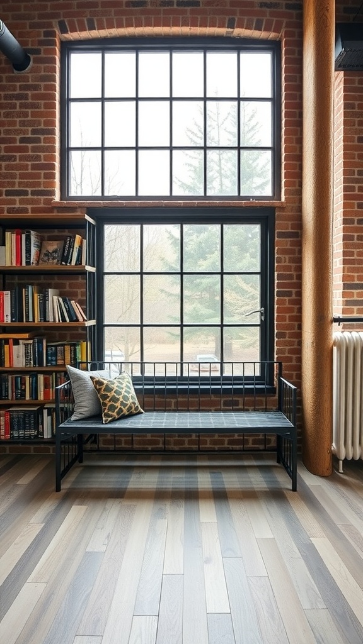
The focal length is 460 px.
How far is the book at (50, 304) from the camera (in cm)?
349.8
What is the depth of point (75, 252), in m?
3.52
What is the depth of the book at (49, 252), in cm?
358.8
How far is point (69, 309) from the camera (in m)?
3.52
